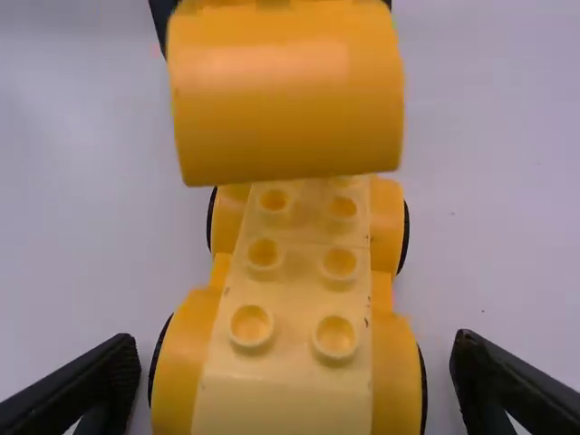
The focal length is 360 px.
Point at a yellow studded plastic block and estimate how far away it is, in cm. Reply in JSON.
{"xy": [288, 366], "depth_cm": 5.9}
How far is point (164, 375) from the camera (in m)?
0.06
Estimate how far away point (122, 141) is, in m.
0.17
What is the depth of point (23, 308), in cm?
11.5
